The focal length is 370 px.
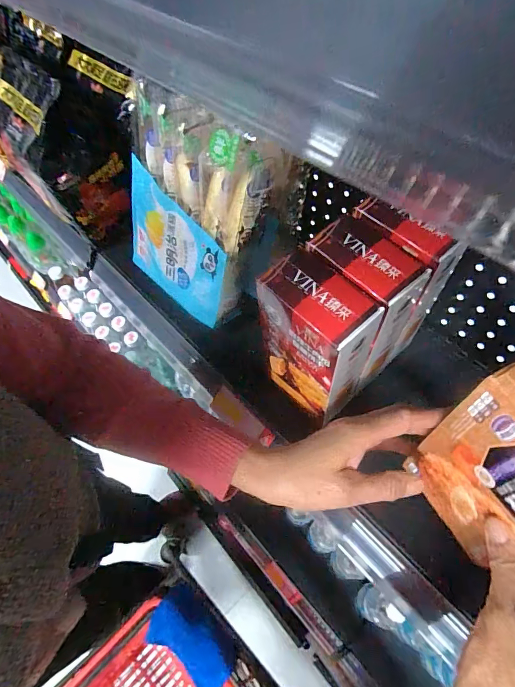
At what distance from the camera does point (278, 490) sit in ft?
0.979

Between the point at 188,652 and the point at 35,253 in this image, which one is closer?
the point at 188,652

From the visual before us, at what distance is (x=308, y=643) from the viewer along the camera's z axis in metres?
0.956

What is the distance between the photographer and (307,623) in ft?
2.546

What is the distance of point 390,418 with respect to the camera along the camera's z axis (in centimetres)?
30.0

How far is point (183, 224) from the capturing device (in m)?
0.425

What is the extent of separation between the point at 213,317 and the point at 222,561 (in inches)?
38.37

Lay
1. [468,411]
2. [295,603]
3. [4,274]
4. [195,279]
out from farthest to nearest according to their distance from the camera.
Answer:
[4,274]
[295,603]
[195,279]
[468,411]

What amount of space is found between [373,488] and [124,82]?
587 millimetres

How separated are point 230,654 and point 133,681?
0.308m

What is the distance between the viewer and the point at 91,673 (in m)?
0.514

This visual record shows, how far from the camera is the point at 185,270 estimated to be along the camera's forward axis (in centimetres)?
45.8

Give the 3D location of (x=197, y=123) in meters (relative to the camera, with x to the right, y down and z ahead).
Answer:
(-0.062, -0.224, 0.378)

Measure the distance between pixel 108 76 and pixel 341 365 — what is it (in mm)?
540

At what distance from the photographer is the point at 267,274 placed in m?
0.293

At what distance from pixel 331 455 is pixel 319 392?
67 millimetres

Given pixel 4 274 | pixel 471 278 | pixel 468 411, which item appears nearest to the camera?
pixel 468 411

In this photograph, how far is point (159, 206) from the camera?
441 millimetres

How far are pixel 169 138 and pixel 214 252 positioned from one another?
12.5 cm

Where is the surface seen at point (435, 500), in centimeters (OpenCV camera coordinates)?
(16.4, 14.5, 34.2)

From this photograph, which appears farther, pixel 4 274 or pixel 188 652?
pixel 4 274

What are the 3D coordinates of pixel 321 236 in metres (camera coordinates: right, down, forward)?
(0.053, -0.089, 0.308)

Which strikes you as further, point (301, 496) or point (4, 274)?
point (4, 274)
